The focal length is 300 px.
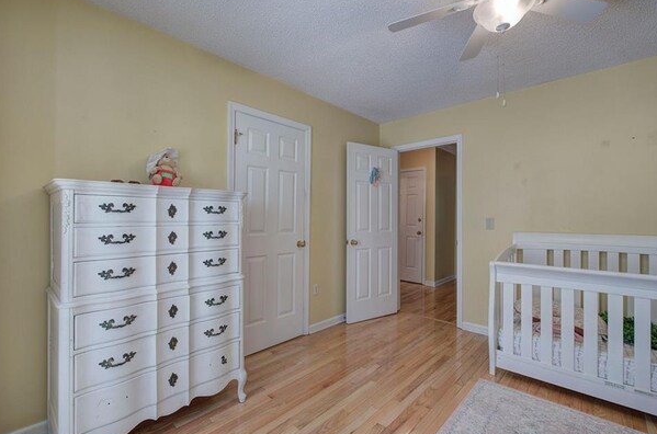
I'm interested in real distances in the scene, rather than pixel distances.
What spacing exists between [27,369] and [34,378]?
0.20 feet

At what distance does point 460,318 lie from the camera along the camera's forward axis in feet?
10.3

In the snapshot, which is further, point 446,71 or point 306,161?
point 306,161

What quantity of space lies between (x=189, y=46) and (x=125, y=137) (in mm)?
820

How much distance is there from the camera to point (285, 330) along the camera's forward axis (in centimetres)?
280

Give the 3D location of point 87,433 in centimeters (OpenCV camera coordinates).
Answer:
(-107, 96, 134)

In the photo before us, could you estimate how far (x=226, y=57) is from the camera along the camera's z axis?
2321 mm

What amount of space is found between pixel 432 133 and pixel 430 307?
7.10 ft

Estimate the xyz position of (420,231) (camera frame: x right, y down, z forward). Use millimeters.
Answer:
(1566, 250, 5084)

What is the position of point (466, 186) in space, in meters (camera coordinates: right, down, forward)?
(1.46, -0.32, 3.15)

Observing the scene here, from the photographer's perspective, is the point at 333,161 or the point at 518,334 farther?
the point at 333,161

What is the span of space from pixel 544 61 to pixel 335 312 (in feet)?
9.59

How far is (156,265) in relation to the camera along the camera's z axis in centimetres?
155

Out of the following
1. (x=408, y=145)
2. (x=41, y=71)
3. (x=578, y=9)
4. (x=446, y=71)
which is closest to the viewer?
(x=578, y=9)

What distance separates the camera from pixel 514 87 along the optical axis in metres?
2.76

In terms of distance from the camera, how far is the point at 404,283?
5.18 meters

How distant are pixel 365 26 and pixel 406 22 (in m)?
0.56

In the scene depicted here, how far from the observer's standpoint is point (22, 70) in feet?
5.05

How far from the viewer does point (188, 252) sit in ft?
5.45

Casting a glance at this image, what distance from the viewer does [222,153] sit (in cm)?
234

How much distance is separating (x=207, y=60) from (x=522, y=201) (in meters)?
2.96

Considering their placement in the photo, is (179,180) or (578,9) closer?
(578,9)

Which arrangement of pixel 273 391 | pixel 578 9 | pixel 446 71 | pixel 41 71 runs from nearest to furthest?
pixel 578 9 < pixel 41 71 < pixel 273 391 < pixel 446 71
